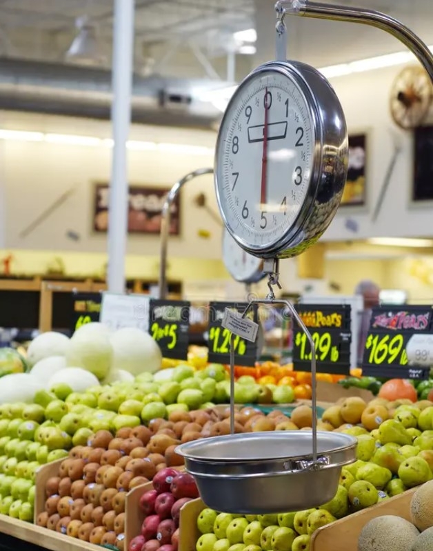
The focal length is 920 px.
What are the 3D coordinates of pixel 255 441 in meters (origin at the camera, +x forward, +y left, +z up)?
(1.81, -0.08, -0.33)

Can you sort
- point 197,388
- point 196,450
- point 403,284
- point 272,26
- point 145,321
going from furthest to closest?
point 403,284 → point 272,26 → point 145,321 → point 197,388 → point 196,450

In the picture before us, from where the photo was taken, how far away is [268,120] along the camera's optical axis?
186cm

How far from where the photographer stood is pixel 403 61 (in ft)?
34.0

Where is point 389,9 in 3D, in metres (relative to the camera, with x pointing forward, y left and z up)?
(8.66, -1.63, 2.49)

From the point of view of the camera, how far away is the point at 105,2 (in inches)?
400

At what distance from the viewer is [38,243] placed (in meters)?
13.1

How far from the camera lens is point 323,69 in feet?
36.3

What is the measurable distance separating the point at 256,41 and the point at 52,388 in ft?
25.5

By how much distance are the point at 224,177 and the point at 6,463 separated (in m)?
1.67

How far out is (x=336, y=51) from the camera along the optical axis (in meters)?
10.4

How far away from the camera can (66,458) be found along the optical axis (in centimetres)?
297

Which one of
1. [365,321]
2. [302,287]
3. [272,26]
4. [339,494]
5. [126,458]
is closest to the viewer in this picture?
[339,494]

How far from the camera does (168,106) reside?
37.3 ft

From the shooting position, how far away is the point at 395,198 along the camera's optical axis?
34.3 feet

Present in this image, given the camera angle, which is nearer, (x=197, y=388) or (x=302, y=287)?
(x=197, y=388)

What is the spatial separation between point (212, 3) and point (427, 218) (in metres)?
3.27

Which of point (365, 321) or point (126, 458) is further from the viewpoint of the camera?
point (365, 321)

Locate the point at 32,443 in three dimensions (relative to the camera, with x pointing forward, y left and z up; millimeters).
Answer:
(3180, 632, -576)

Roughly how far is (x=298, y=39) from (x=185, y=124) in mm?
2351

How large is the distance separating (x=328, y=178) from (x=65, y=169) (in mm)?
11886

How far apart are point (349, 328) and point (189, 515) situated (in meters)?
1.15

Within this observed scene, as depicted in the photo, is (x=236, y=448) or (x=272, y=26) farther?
(x=272, y=26)
